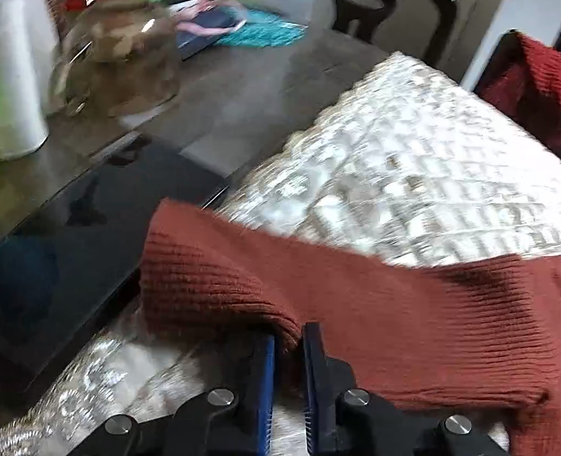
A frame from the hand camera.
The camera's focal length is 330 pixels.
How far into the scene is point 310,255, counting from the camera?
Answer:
15.1 centimeters
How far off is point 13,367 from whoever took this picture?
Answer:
8.7 centimeters
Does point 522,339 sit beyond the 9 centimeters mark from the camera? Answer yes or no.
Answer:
yes
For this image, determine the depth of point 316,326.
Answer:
11.3 centimeters
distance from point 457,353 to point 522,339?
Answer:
4.8 centimeters
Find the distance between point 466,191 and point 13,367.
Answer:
31.7 centimeters
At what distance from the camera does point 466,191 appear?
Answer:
25.0 centimeters
